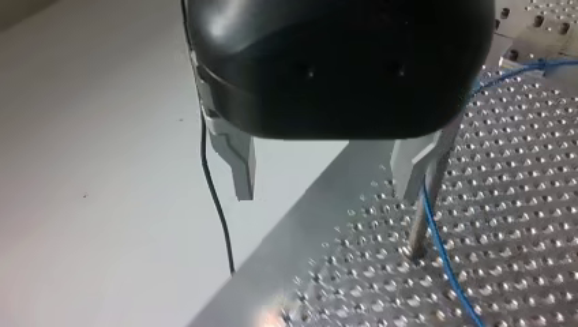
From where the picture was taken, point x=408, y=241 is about 36 centimetres away.
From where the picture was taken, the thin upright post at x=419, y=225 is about 32 centimetres away.
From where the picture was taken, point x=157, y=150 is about 111 centimetres away.
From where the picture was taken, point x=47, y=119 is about 144 centimetres away.
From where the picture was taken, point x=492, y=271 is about 34 centimetres away.
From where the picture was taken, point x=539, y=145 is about 41 centimetres away.
